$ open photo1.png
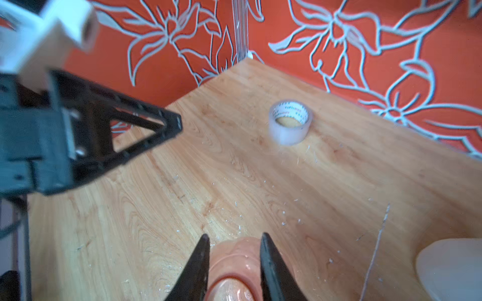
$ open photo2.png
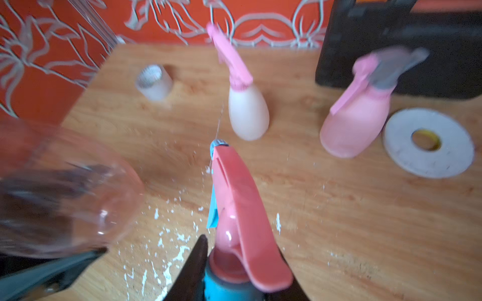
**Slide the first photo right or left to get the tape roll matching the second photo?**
Left.

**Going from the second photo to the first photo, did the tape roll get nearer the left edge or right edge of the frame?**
Right edge.

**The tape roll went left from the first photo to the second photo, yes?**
Yes.

